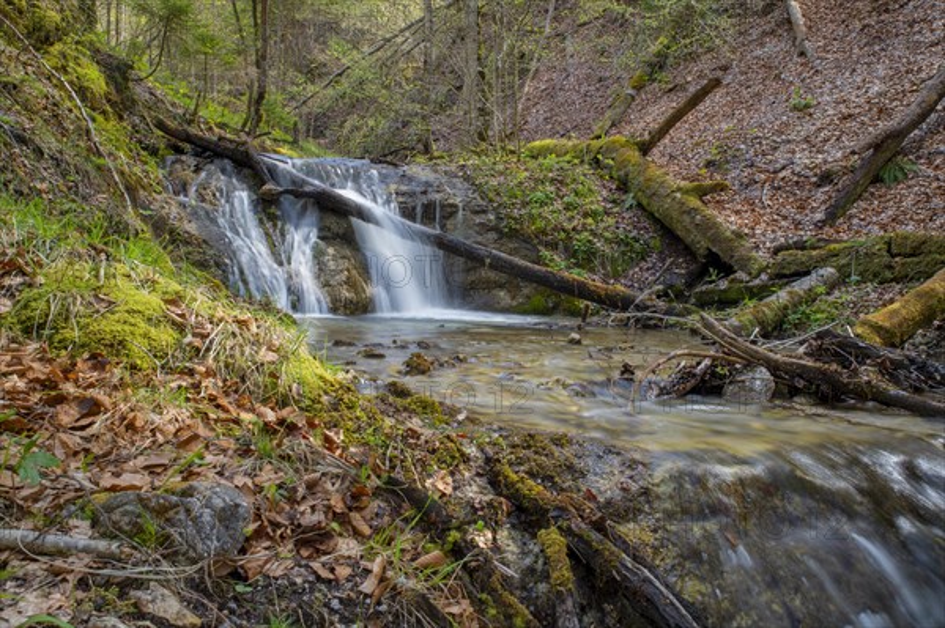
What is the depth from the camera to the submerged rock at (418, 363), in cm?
555.1
